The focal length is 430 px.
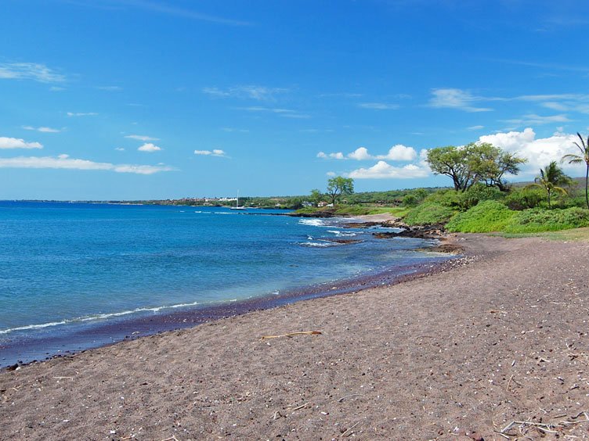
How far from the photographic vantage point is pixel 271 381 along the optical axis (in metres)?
7.29

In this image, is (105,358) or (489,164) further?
(489,164)

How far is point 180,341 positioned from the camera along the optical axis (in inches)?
416

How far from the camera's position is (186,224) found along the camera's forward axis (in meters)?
78.8

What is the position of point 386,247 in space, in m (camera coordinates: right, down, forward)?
(7.66, 2.25, 35.61)

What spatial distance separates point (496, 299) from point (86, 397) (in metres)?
10.5

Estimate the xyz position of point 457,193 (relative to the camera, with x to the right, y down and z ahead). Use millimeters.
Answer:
(22829, -3779, 59893)

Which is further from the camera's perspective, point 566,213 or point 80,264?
point 566,213

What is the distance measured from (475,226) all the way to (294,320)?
3902 cm

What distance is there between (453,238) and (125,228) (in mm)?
49950

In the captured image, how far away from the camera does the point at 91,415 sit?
6.41m

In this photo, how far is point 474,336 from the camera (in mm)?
8822

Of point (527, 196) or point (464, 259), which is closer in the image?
point (464, 259)

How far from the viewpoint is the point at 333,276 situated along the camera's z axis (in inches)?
858

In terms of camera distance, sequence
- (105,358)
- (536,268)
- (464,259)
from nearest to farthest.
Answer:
(105,358), (536,268), (464,259)

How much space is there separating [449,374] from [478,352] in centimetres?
137

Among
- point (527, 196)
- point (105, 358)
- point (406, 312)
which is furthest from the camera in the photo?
point (527, 196)

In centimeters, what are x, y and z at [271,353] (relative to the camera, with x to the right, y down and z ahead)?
(-47, 274, 886)

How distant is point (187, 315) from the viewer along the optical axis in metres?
14.1

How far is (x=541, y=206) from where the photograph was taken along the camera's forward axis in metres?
51.0

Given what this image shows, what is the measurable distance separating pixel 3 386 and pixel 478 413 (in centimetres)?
809

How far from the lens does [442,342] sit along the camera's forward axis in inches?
338

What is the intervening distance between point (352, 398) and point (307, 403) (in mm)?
673
